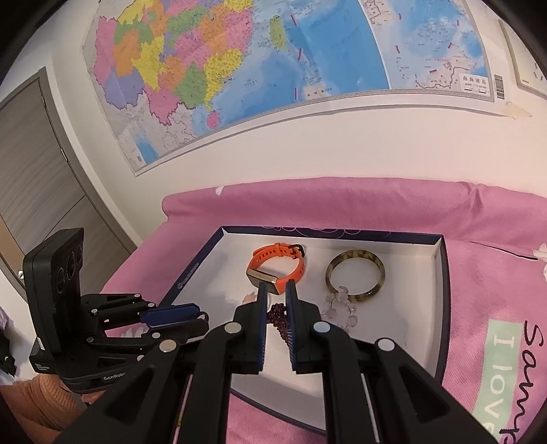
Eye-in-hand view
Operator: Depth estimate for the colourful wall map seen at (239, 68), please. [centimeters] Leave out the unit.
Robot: 22.1
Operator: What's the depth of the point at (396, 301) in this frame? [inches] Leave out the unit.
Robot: 6.4
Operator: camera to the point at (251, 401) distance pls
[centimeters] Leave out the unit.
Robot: 11.9
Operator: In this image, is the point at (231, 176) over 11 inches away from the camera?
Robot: yes
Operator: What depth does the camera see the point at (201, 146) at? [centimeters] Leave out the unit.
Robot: 37.0
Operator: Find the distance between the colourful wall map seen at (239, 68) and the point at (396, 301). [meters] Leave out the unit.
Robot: 0.342
